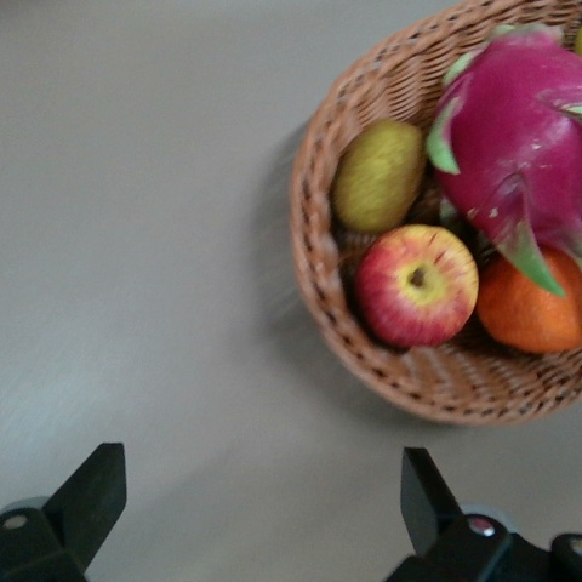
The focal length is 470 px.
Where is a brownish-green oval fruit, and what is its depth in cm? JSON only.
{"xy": [382, 163], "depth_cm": 25.9}
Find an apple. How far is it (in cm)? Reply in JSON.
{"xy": [417, 273], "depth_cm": 25.9}
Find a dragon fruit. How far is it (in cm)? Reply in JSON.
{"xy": [530, 133], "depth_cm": 23.2}
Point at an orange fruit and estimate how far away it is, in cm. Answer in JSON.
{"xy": [528, 318], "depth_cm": 26.9}
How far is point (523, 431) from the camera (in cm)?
34.4
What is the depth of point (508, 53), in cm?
25.1
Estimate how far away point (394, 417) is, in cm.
33.4
